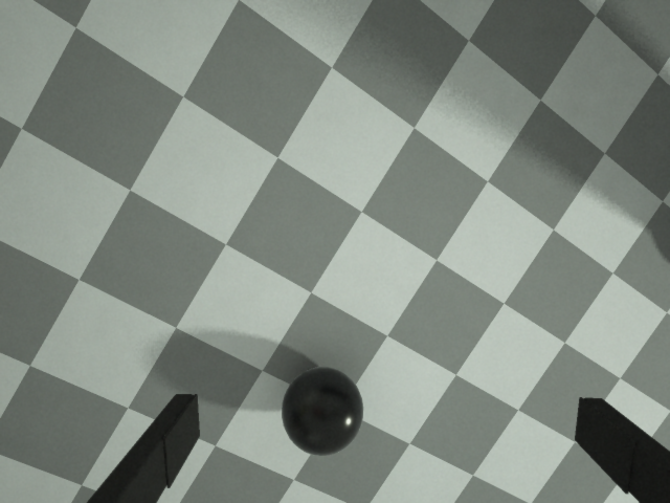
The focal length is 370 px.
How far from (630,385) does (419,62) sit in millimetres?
250

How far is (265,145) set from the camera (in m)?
0.185

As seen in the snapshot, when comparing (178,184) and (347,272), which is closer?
(178,184)

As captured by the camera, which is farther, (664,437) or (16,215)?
(664,437)

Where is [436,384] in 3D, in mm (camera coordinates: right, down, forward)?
(62, 81, 224)

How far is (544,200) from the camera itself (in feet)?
0.699

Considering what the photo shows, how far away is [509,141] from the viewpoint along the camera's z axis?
20.4 cm

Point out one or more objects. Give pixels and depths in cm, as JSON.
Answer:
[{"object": "ball", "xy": [322, 411], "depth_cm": 17.2}]

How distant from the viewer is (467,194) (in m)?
0.206

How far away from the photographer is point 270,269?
197 millimetres

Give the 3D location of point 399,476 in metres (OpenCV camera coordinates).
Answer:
(0.041, 0.142, 0.231)

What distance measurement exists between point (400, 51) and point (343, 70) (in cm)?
3.1

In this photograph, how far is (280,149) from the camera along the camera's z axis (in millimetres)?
187

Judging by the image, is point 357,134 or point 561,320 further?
point 561,320

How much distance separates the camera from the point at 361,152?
193mm

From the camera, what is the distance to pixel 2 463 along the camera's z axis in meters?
0.194

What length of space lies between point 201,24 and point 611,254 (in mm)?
263

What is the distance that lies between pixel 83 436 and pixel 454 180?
24.6 centimetres
